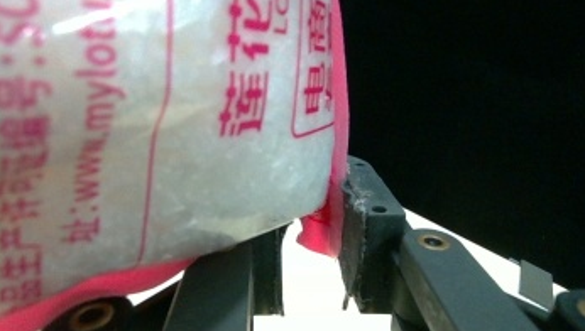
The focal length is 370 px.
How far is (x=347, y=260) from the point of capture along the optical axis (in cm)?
8.6

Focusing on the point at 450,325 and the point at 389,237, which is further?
the point at 389,237

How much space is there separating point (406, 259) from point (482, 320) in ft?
0.06

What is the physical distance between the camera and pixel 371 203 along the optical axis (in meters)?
0.08

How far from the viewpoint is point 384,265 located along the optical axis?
0.08 meters

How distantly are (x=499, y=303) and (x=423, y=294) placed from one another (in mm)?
12

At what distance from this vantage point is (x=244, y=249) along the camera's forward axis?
6.9 centimetres

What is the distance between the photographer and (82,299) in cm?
5.6

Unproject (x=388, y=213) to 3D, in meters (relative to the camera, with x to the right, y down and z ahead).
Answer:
(0.020, 0.010, 0.077)

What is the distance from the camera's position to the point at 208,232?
63 millimetres

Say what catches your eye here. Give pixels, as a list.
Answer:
- full bag [129,108]

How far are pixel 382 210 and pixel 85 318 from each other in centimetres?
5.8

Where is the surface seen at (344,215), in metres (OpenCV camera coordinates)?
(0.012, 0.011, 0.086)

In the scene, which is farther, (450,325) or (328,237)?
(328,237)

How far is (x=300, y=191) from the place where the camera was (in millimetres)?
76

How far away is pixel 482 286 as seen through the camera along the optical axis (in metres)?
0.06
